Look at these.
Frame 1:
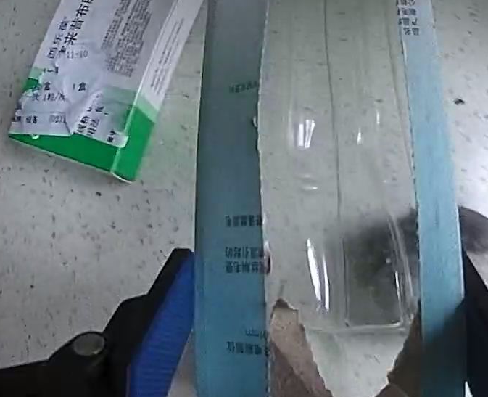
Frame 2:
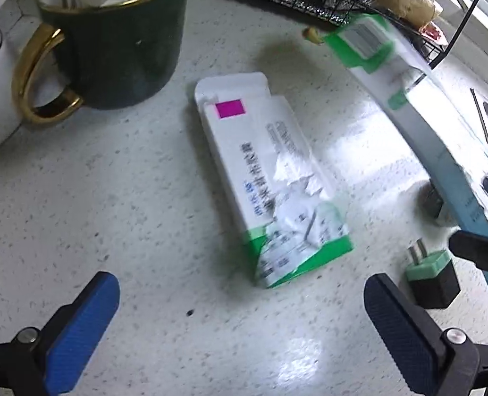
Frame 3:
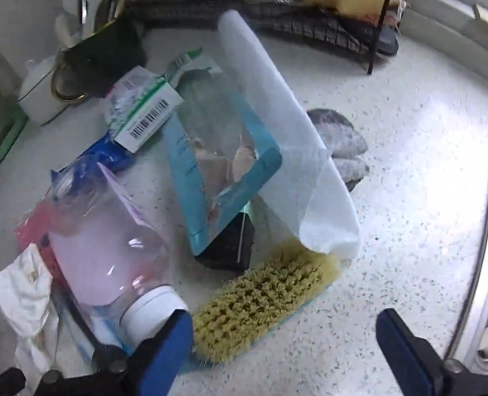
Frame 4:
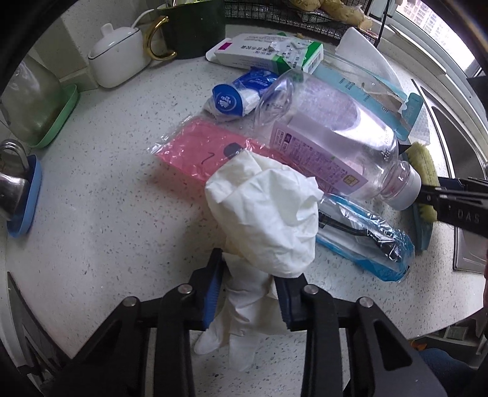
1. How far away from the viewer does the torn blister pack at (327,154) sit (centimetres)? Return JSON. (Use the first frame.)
{"value_cm": 10.9}
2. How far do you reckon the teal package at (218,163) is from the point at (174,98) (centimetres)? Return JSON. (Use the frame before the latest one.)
{"value_cm": 10.1}
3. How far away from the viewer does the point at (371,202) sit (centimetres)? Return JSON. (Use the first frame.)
{"value_cm": 10.4}
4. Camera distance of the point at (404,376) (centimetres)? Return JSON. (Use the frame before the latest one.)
{"value_cm": 6.2}
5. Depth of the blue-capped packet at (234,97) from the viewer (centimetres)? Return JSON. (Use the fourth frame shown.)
{"value_cm": 12.9}
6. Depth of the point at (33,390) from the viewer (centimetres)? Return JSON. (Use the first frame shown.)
{"value_cm": 7.8}
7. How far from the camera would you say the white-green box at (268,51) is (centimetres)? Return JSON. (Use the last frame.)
{"value_cm": 14.8}
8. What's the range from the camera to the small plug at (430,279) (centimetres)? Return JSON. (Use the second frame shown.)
{"value_cm": 17.8}
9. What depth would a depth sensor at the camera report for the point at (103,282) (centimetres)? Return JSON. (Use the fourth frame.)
{"value_cm": 12.0}
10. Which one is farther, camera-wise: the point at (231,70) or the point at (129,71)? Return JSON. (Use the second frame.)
{"value": "point at (231,70)"}
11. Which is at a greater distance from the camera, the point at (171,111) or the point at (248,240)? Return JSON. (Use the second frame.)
{"value": "point at (171,111)"}
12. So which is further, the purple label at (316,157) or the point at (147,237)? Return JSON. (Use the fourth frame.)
{"value": "point at (147,237)"}
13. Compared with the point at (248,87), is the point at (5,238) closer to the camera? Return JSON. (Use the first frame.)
{"value": false}
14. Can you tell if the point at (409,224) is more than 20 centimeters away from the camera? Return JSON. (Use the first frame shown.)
{"value": false}
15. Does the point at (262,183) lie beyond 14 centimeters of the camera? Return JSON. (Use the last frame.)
{"value": false}
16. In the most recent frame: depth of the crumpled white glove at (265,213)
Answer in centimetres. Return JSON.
{"value_cm": 7.8}
